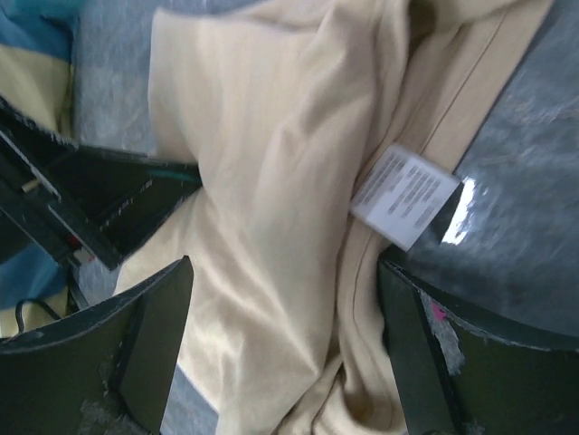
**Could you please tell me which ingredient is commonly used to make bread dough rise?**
Yeast

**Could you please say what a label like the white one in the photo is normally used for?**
A label like this is normally used to give printed information about the item it is attached to.

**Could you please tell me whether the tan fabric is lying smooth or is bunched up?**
The tan fabric is bunched up and creased.

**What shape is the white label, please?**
The white label is roughly rectangular.

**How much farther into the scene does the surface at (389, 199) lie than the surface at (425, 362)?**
36 mm.

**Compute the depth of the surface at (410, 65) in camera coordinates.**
131 mm.

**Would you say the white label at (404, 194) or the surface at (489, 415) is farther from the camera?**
The white label at (404, 194).

